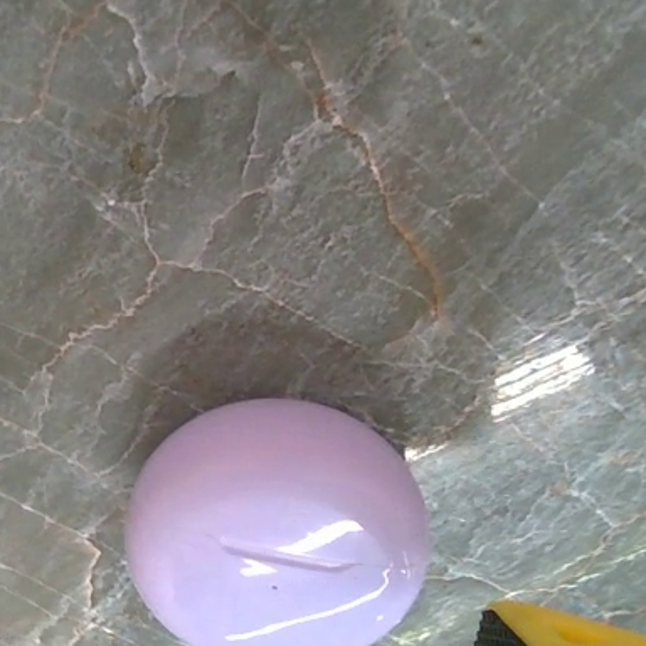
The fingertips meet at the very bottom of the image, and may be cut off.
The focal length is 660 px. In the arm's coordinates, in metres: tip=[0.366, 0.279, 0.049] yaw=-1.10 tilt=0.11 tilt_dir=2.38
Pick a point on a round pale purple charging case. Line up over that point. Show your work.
Round pale purple charging case: pixel (278, 527)
Where the gripper would land: (237, 593)
Error right in the picture ~ 0.005 m
Error up in the picture ~ 0.012 m
Picture right, in the arm's axes = (cos(yaw), sin(yaw)) = (cos(-1.10), sin(-1.10)) = (0.454, -0.891)
Picture up, in the arm's axes = (-sin(yaw), cos(yaw)) = (0.891, 0.454)
Move = error right * picture right + error up * picture up = 0.005 * (0.454, -0.891) + 0.012 * (0.891, 0.454) = (0.013, 0.001) m
Goal = tip + move = (0.366, 0.279) + (0.013, 0.001) = (0.379, 0.280) m
Distance to move = sqrt(0.013**2 + 0.001**2) = 0.013 m
Lined up already (within 0.02 m)? 0.013 < 0.02, so yes
